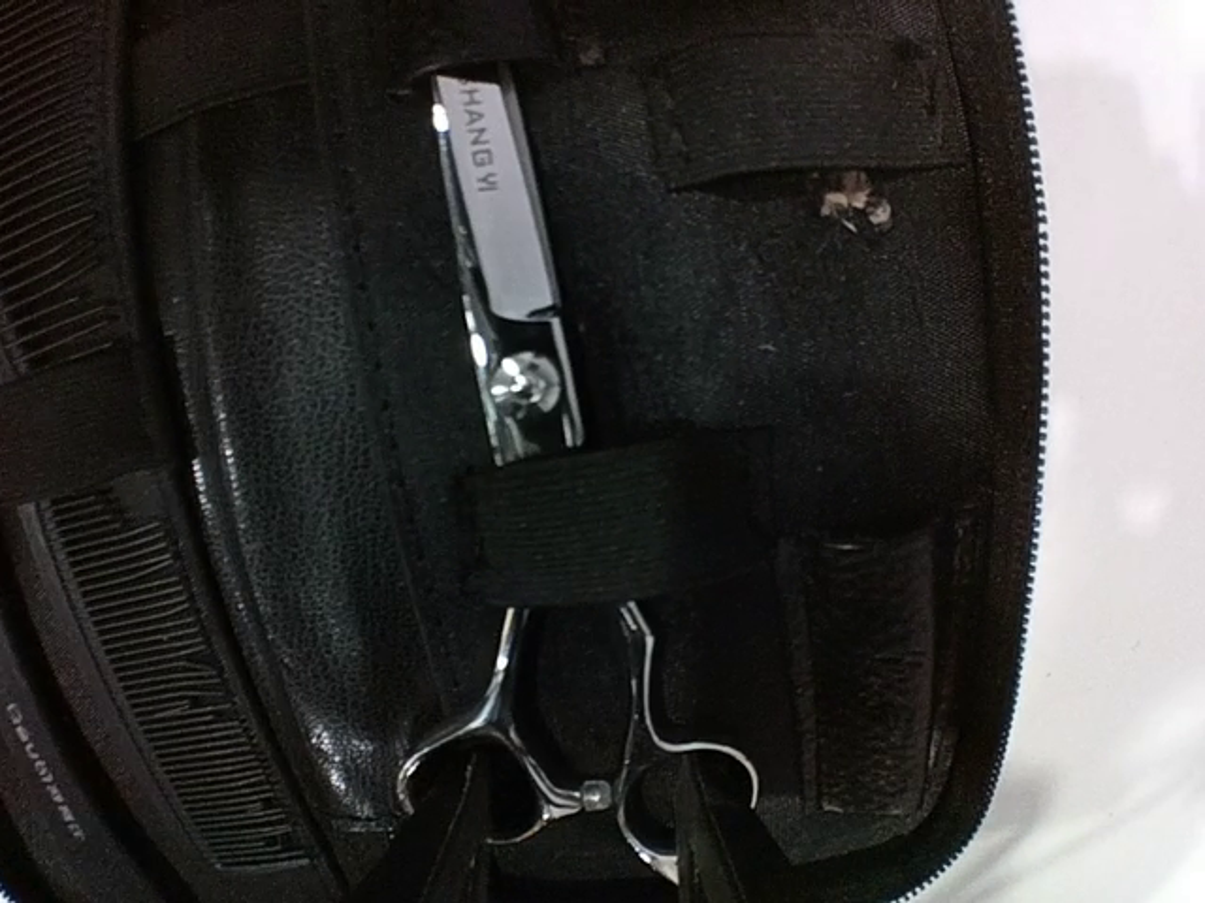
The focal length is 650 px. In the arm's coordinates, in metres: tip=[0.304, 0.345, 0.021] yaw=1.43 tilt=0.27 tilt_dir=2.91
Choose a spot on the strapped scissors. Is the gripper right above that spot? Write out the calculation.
Strapped scissors: pixel (513, 320)
Spot straight below the gripper: (588, 778)
Gap right in the picture: about -0.009 m
Gap up in the picture: about 0.069 m
Picture right, in the arm's axes = (cos(yaw), sin(yaw)) = (cos(1.43), sin(1.43)) = (0.140, 0.990)
Picture up, in the arm's axes = (-sin(yaw), cos(yaw)) = (-0.990, 0.140)
Move = gap right * picture right + gap up * picture up = -0.009 * (0.140, 0.990) + 0.069 * (-0.990, 0.140) = (-0.070, 0.001) m
Goal = tip + move = (0.304, 0.345) + (-0.070, 0.001) = (0.234, 0.346) m
Length of the move = sqrt((-0.070)^2 + 0.001^2) = 0.070 m
Lined up (within 0.02 m)? 0.070 >= 0.02, so no
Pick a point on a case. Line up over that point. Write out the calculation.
Case: pixel (848, 377)
Spot straight below the gripper: (588, 778)
Gap right in the picture: about 0.033 m
Gap up in the picture: about 0.063 m
Picture right, in the arm's axes = (cos(yaw), sin(yaw)) = (cos(1.43), sin(1.43)) = (0.140, 0.990)
Picture up, in the arm's axes = (-sin(yaw), cos(yaw)) = (-0.990, 0.140)
Move = gap right * picture right + gap up * picture up = 0.033 * (0.140, 0.990) + 0.063 * (-0.990, 0.140) = (-0.058, 0.041) m
Goal = tip + move = (0.304, 0.345) + (-0.058, 0.041) = (0.246, 0.386) m
Length of the move = sqrt((-0.058)^2 + 0.041^2) = 0.071 m
Lined up before the move (within 0.02 m)? 0.071 >= 0.02, so no
